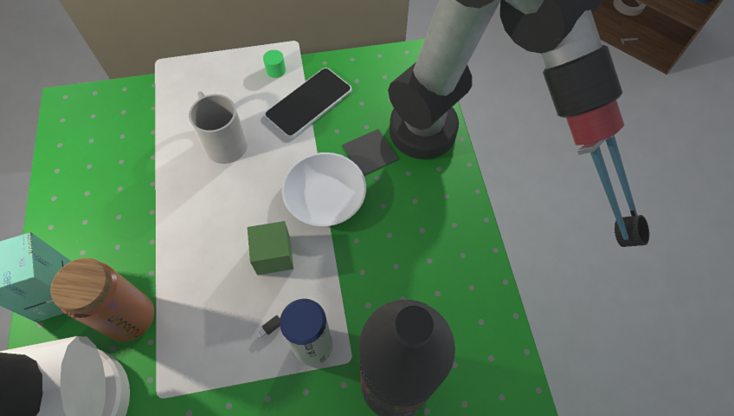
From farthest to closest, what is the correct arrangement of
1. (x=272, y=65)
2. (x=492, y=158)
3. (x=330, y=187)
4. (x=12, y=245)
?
(x=492, y=158) > (x=272, y=65) > (x=330, y=187) > (x=12, y=245)

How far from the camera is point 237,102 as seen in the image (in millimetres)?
892

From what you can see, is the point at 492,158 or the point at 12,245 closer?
the point at 12,245

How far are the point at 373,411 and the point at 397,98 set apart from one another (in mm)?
430

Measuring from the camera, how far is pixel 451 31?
0.60m

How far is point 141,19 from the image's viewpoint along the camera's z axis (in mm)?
1121

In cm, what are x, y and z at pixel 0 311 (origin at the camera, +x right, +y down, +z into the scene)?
(-96.6, 27.3, 137.4)

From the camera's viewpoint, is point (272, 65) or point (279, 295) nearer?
point (279, 295)

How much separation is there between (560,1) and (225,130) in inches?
18.82

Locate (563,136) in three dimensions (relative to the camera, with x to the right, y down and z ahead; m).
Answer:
(0.614, -0.224, 1.631)

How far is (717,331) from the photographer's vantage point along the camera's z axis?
4.449 feet

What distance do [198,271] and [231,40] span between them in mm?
671

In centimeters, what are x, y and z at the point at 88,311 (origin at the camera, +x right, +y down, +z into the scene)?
(-31.6, 11.7, 59.1)

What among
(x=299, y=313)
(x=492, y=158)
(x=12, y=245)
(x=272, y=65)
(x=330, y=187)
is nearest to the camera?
(x=299, y=313)

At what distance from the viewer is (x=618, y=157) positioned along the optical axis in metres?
0.65

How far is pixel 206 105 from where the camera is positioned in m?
0.80

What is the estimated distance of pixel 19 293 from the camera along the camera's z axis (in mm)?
639

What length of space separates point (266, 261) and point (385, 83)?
391 mm

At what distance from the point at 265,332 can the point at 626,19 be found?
1.77m

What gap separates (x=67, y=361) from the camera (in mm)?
562

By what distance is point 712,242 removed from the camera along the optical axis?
1470mm

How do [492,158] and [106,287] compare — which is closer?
[106,287]

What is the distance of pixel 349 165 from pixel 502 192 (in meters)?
0.84
